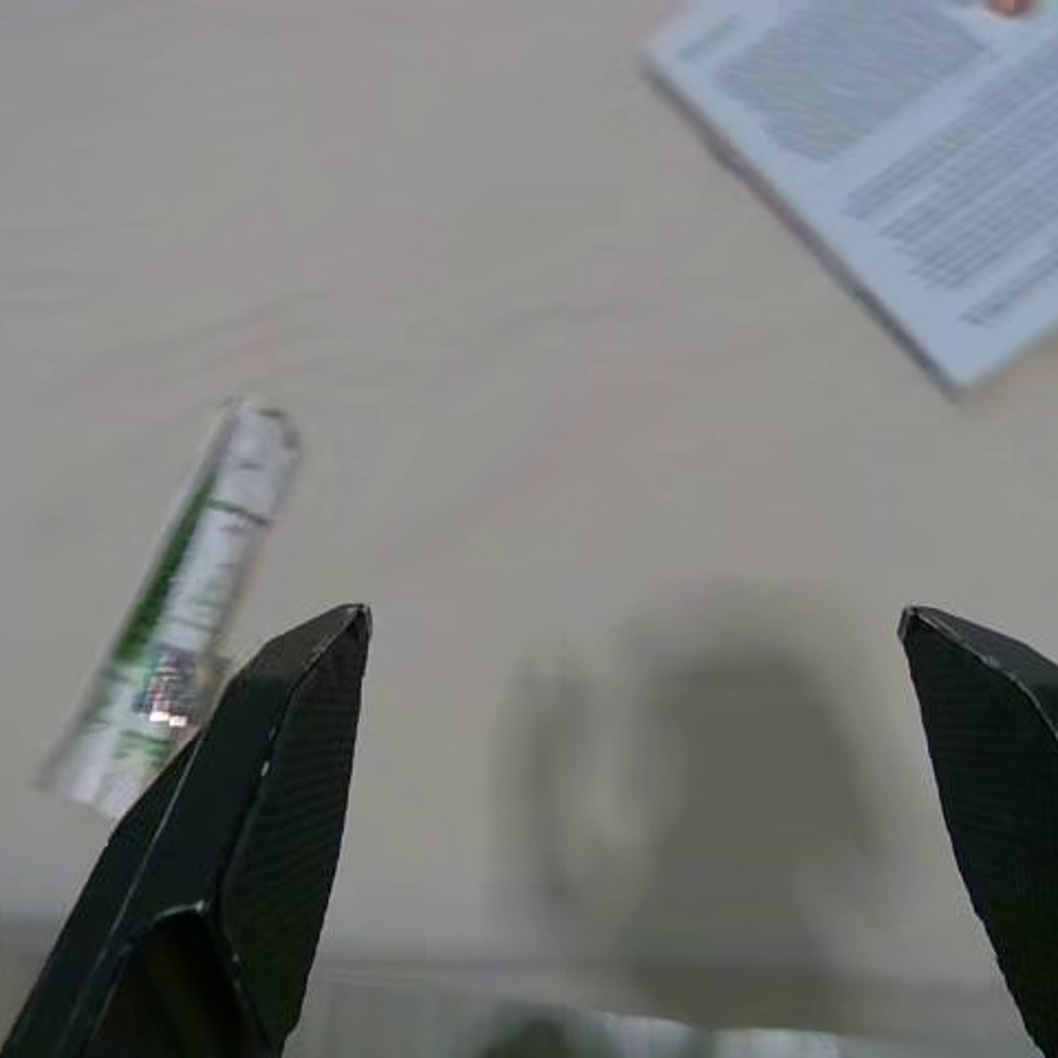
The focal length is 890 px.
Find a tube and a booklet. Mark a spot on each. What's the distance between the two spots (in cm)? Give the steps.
Tube: at (184, 596), depth: about 30.0 cm
Booklet: at (988, 155), depth: about 29.9 cm
Difference in the image plane: about 31.0 cm
Depth difference = 30.0 - 29.9 = 0.1 cm
Distance = sqrt(difference in the image plane^2 + depth difference^2) = sqrt(31.0^2 + 0.1^2) = 31.0 cm
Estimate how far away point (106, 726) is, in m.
0.287
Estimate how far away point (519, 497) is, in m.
0.298
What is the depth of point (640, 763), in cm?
26.1
